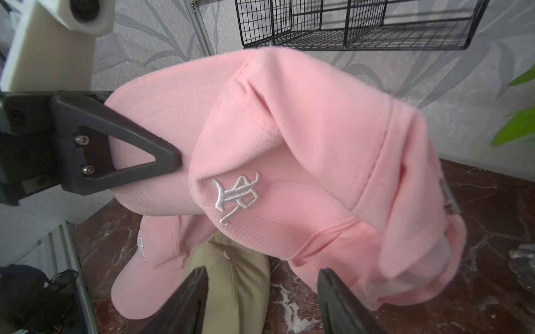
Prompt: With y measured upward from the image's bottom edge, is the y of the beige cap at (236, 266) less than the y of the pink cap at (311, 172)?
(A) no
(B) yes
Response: B

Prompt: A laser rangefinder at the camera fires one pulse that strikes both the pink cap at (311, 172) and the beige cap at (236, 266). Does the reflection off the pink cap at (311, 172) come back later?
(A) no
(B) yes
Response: A

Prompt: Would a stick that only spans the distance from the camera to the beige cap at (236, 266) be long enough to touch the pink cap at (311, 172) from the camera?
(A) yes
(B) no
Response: A

